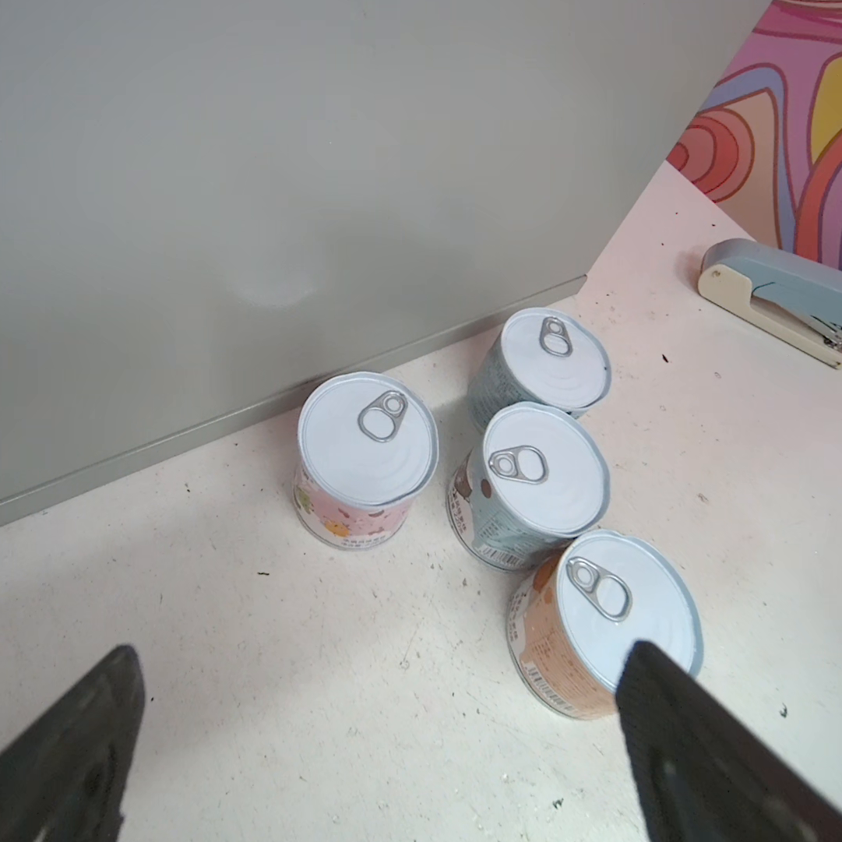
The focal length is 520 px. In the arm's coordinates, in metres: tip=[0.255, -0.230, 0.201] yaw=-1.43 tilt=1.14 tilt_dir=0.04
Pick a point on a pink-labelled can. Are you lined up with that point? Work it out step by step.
Pink-labelled can: at (368, 428)
Spot straight below the gripper: (283, 764)
Offset right in the picture ≈ 0.025 m
Offset up in the picture ≈ 0.133 m
Picture right, in the arm's axes = (cos(yaw), sin(yaw)) = (cos(-1.43), sin(-1.43)) = (0.140, -0.990)
Picture up, in the arm's axes = (-sin(yaw), cos(yaw)) = (0.990, 0.140)
Move = offset right × picture right + offset up × picture up = 0.025 × (0.140, -0.990) + 0.133 × (0.990, 0.140) = (0.135, -0.006) m
New position = tip + move = (0.255, -0.230) + (0.135, -0.006) = (0.390, -0.236) m
Distance to move = √(0.135² + (-0.006)²) = 0.135 m
Lined up (within 0.02 m)? 0.135 ≥ 0.02, so no
